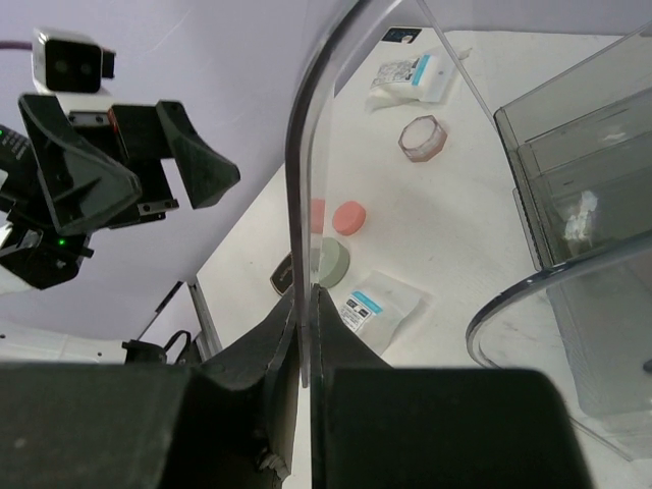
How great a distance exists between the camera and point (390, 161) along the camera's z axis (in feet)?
2.114

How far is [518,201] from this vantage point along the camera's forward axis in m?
0.456

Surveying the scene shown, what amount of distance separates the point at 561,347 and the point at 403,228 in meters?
0.254

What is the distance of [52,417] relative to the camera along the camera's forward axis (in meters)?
0.031

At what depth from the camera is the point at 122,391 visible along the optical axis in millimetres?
33

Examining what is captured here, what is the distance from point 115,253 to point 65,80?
1.980ft

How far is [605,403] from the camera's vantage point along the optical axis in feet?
1.057

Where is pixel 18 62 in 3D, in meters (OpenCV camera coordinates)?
(-0.485, -0.297, 0.623)

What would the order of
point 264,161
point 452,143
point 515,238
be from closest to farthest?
point 515,238
point 452,143
point 264,161

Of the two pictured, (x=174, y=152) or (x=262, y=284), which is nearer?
(x=174, y=152)

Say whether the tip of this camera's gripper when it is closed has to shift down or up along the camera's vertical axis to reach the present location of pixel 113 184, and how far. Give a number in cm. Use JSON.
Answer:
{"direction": "up", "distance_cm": 5.8}

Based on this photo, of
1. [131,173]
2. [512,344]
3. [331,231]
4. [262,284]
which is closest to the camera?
[131,173]

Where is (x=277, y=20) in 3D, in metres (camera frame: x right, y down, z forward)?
(-0.095, -0.449, 0.774)

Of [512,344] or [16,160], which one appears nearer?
[16,160]

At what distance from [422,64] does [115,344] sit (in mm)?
650

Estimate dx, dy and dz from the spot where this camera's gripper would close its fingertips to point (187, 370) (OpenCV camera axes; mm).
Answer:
(-5, -6, -116)

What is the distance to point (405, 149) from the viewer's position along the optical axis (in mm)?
595

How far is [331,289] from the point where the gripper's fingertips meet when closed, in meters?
0.451

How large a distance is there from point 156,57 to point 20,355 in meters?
0.530

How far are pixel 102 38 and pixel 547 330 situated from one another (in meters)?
0.783

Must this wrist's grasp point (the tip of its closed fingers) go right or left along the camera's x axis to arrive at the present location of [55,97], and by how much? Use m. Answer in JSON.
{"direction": "left", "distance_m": 0.190}

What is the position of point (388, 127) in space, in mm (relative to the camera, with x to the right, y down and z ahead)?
(108, -213, 690)

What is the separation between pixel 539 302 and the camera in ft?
1.289

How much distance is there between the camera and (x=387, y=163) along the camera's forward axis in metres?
0.647

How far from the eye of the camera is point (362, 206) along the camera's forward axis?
2.098 feet

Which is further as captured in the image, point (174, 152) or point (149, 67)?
point (149, 67)

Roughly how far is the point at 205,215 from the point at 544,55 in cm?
69.7
